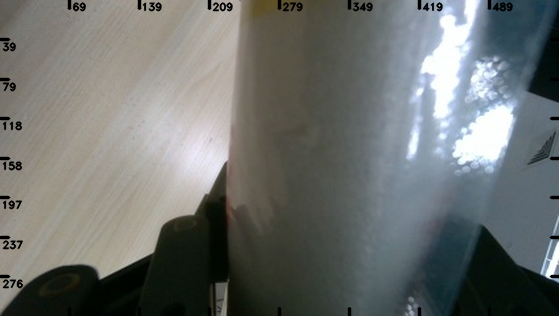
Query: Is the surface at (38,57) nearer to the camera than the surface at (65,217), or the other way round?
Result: The surface at (38,57).
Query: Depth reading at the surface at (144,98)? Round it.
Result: 9 inches.
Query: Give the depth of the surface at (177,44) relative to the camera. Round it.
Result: 9 inches.
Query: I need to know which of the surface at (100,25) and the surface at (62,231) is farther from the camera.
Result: The surface at (62,231).
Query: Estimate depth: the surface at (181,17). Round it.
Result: 9 inches.
